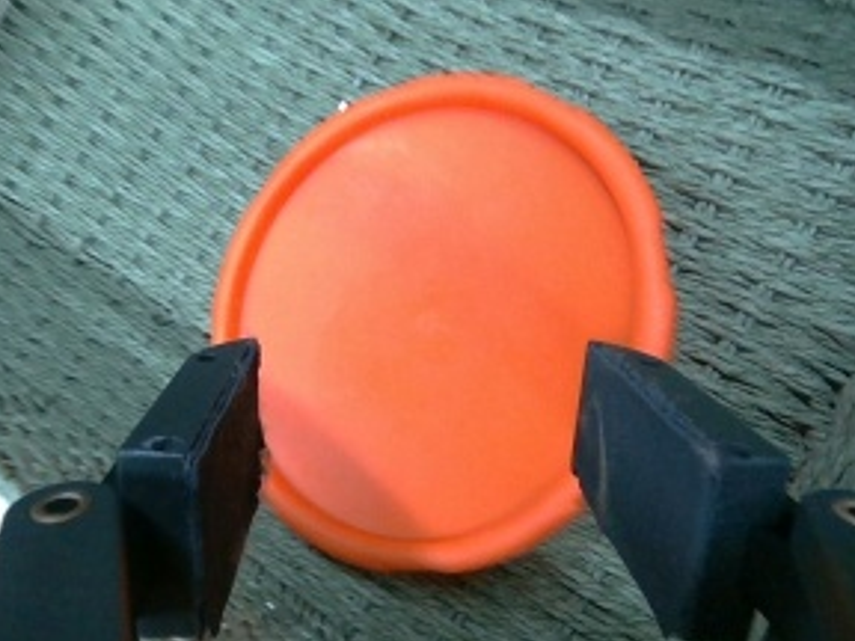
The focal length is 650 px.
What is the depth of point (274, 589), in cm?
21.3
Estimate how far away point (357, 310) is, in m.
0.207
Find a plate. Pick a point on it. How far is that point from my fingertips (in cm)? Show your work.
Where the fingertips would meet: pixel (406, 376), depth: about 11.2 cm
Plate: pixel (446, 301), depth: about 19.8 cm
Ahead = object depth - fingertip depth = 19.8 - 11.2 = 8.6 cm
Right of the fingertips: about 1.9 cm
Down from the fingertips: about -1.8 cm
Distance = sqrt(ahead^2 + right^2 + down^2) = sqrt(8.6^2 + 1.9^2 + (-1.8)^2) = 9.0 cm
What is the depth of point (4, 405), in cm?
22.6
